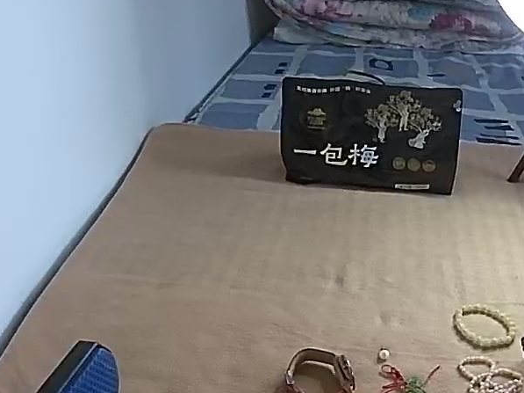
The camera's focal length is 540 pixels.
Prompt: Would a finger opening of 0.067 m be wide enough for the black snack bag located at (371,138)? Return a boolean.
Response: False

Prompt: Relative to the brown leather watch located at (320,384), how far left/right, up/down and forward/back is the black snack bag located at (371,138), using the camera's directions? Use m. Positive means right and up and forward.
Response: 0.060, 0.237, 0.259

